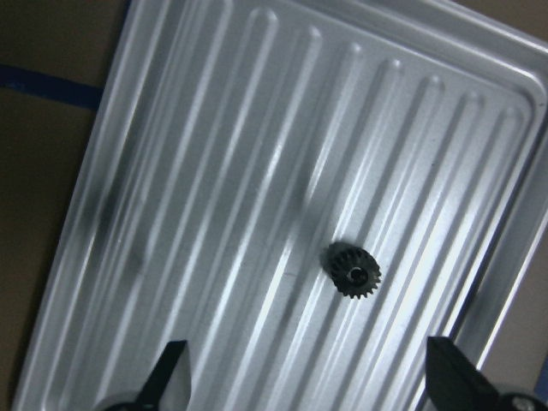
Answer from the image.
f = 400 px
Operator: Does reaching the small black toothed bearing gear mean moving the hand left or right?
[A] left
[B] right
Robot: [B]
Operator: In gripper-forward terms, how far away is the small black toothed bearing gear from the tips, in centimetres?
Robot: 2.5 centimeters
